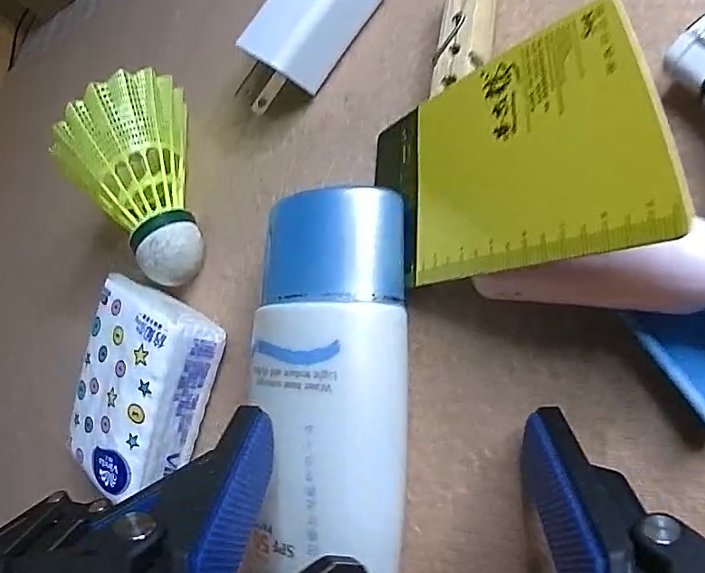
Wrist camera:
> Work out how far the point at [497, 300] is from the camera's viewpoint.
Approx. 13.7 centimetres.
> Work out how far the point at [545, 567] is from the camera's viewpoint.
Approx. 11.5 centimetres.
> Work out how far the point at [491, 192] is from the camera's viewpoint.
Approx. 11.7 centimetres.
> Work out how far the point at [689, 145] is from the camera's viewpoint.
Approx. 11.4 centimetres.
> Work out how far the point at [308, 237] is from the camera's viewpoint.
Approx. 13.8 centimetres.
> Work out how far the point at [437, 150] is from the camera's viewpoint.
Approx. 13.6 centimetres.
